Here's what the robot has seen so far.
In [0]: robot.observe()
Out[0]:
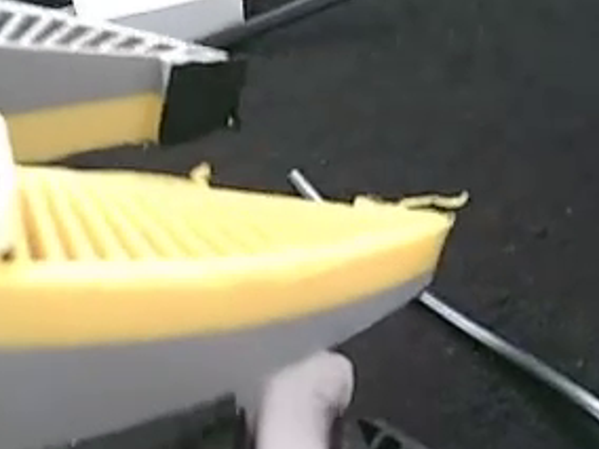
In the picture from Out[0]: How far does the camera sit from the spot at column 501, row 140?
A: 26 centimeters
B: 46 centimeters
A
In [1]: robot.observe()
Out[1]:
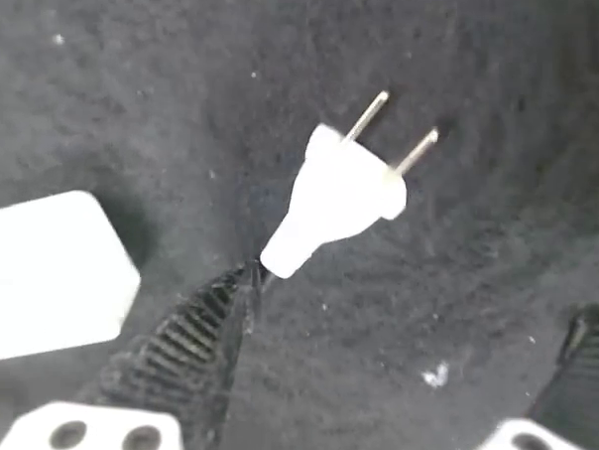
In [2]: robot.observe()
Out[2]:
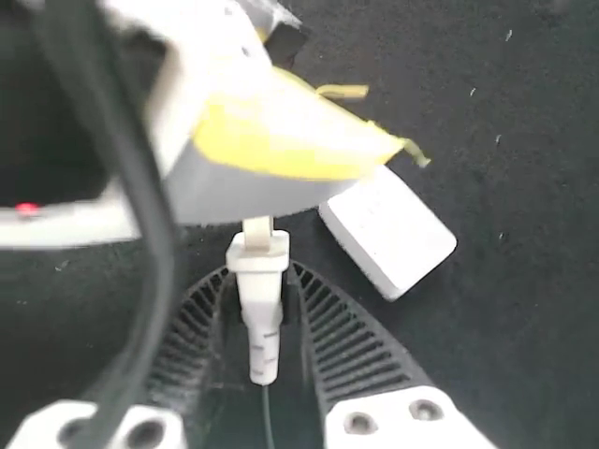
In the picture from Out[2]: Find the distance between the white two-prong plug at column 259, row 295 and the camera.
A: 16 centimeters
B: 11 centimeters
B
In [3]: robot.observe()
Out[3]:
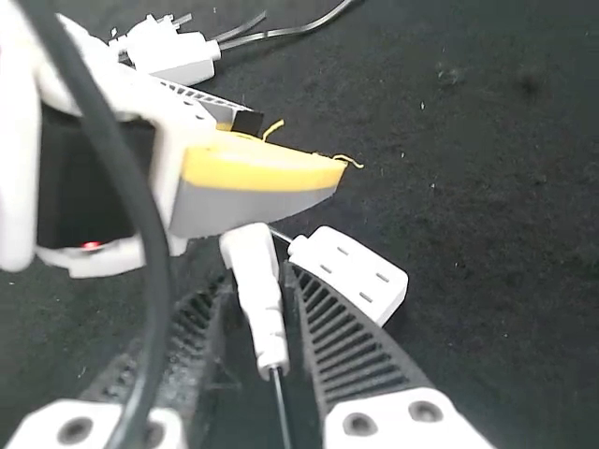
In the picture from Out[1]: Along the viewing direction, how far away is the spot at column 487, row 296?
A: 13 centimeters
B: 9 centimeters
A
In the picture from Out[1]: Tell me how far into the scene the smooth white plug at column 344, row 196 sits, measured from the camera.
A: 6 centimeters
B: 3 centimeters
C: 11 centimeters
C
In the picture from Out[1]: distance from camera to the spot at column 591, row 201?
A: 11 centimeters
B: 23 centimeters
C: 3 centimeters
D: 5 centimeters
A
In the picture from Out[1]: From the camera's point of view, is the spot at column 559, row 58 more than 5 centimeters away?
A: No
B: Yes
B
